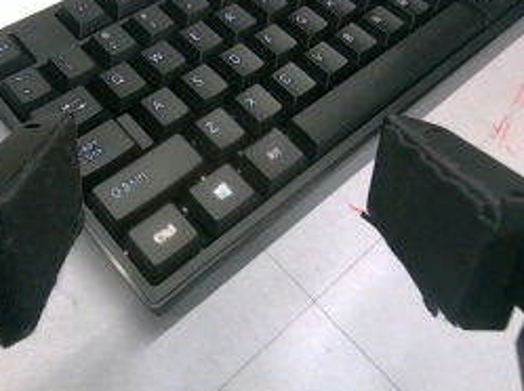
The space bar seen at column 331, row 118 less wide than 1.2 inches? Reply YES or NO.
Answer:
YES.
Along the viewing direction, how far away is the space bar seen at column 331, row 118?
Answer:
7 inches.
